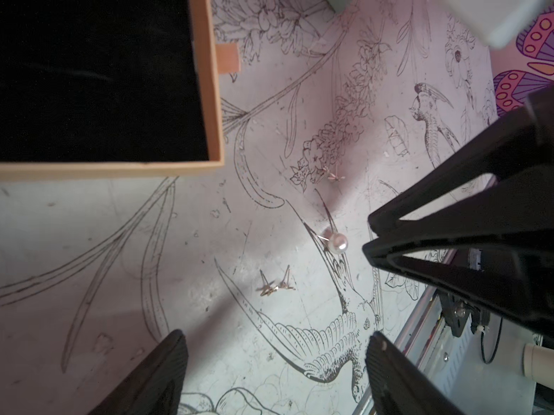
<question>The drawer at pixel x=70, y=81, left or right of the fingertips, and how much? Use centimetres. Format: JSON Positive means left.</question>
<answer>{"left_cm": 6.2}</answer>
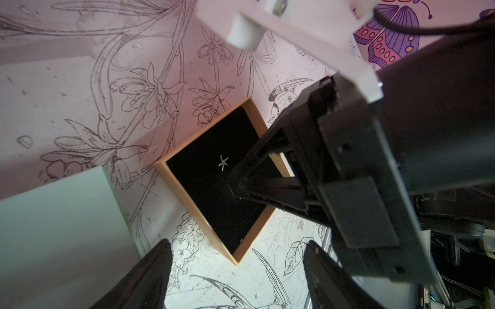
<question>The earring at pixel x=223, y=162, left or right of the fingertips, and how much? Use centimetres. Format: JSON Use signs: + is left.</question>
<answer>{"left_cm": 1.3}</answer>
